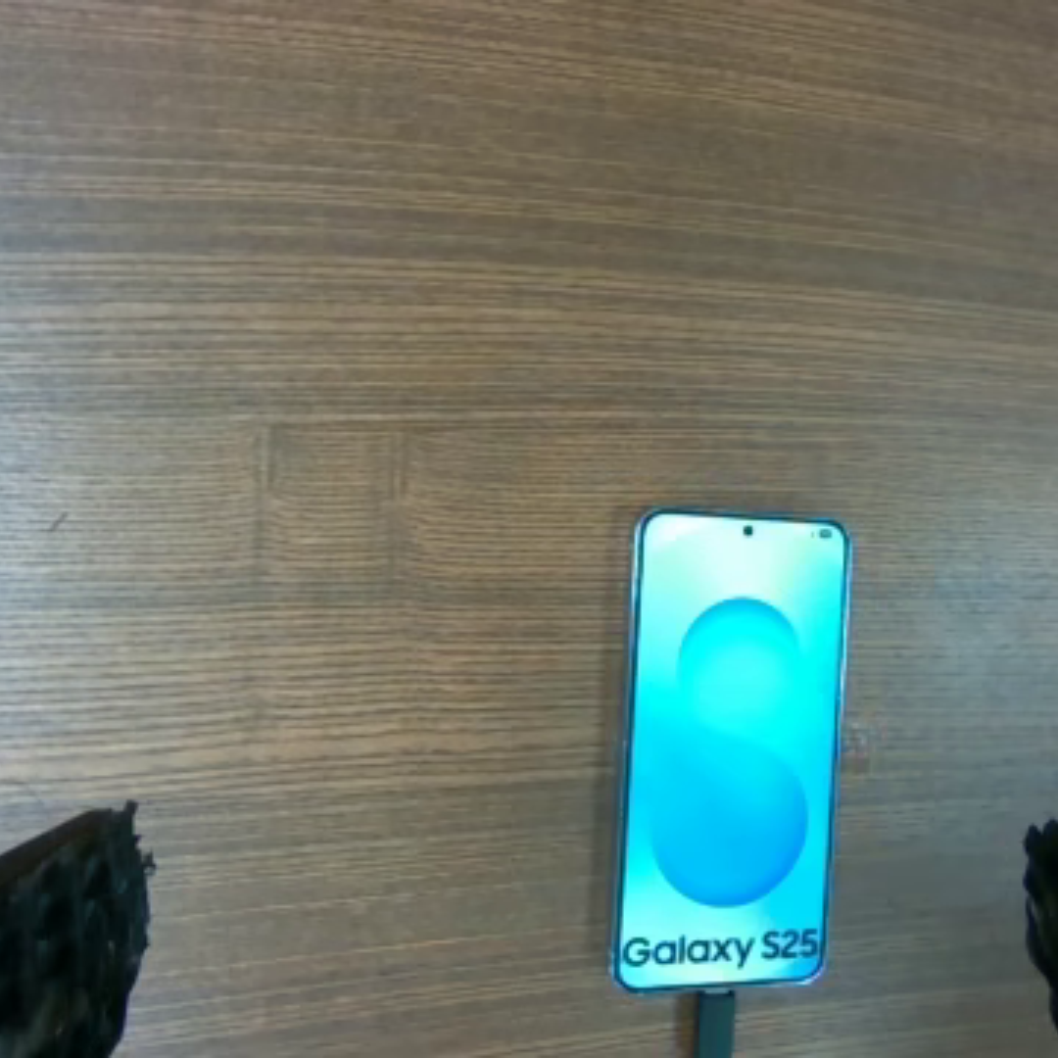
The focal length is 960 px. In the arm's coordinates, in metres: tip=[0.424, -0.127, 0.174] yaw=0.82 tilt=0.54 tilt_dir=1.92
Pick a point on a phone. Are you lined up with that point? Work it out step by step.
Phone: pixel (739, 574)
Spot straight below the gripper: (433, 662)
Error right in the picture ≈ 0.092 m
Error up in the picture ≈ 0.026 m
Picture right, in the arm's axes = (cos(yaw), sin(yaw)) = (cos(0.82), sin(0.82)) = (0.682, 0.731)
Picture up, in the arm's axes = (-sin(yaw), cos(yaw)) = (-0.731, 0.682)
Move = error right × picture right + error up × picture up = 0.092 × (0.682, 0.731) + 0.026 × (-0.731, 0.682) = (0.044, 0.085) m
New position = tip + move = (0.424, -0.127) + (0.044, 0.085) = (0.468, -0.042) m
Distance to move = √(0.044² + 0.085²) = 0.096 m
Lined up (within 0.02 m)? 0.096 ≥ 0.02, so no
